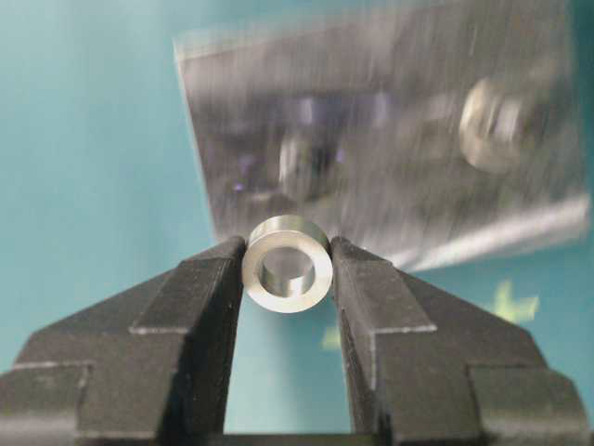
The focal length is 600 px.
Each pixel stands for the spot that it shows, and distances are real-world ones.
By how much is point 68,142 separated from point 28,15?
58 millimetres

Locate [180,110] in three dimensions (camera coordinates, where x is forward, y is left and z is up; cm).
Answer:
(26.8, 5.0, 5.4)

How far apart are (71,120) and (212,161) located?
77 mm

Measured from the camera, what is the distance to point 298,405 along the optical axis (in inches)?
11.45

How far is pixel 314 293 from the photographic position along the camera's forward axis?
6.37 inches

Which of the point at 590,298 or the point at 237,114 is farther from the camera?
the point at 590,298

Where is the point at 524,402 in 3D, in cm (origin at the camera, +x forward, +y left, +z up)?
(7.8, -3.0, -2.2)

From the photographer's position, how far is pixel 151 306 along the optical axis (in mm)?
102

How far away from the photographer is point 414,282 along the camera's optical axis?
0.114 metres

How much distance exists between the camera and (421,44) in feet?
0.757

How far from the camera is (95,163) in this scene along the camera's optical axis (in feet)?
0.905

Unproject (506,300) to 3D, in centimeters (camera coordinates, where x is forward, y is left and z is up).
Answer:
(27.3, -9.6, -3.1)

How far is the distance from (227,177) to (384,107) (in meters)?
0.069

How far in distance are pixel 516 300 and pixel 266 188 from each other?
4.91 inches

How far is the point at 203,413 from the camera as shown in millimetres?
112

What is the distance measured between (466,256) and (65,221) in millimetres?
182

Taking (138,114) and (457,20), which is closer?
(457,20)

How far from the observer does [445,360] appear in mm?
81

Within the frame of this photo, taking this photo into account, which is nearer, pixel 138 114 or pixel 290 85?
pixel 290 85

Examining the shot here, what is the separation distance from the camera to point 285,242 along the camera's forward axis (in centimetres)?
15.7

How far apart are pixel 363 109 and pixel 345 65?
0.71 inches
